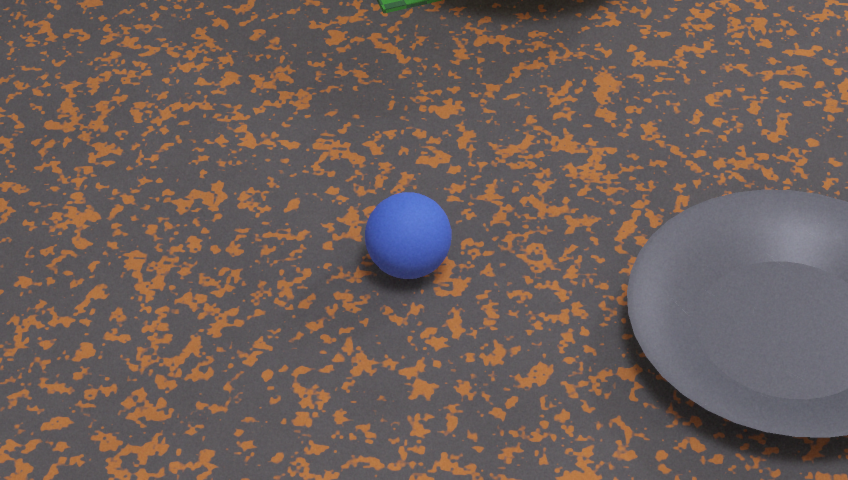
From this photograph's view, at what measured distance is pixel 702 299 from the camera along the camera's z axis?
2.635ft

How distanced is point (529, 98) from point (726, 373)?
202mm

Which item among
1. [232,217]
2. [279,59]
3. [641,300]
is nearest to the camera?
[641,300]

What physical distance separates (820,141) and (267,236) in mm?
279

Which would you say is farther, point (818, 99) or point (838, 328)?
point (818, 99)

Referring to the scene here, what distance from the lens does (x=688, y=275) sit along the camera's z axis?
0.81 meters

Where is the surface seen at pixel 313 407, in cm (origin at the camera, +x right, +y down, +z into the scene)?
(-4.8, 7.3, 76.8)

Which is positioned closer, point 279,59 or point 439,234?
point 439,234

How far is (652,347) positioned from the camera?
0.77 meters

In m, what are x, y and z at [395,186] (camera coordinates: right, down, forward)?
(-0.014, -0.026, 0.862)

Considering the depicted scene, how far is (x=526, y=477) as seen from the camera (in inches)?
29.16

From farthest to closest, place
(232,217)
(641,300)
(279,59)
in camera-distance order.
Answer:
(279,59) > (232,217) > (641,300)

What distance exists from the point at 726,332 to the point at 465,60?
0.735 ft

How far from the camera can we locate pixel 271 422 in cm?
76.3

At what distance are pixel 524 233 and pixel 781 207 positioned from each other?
121 mm

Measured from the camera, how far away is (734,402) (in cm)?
75.0

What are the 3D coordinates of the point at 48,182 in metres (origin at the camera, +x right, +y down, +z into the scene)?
(-0.184, -0.028, 0.868)

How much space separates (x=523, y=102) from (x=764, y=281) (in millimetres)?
167

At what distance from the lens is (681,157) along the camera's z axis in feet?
2.87

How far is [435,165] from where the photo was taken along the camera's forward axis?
0.87m

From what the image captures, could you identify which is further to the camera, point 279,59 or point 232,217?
point 279,59

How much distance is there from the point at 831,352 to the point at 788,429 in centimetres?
6.3

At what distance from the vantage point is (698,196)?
0.85m
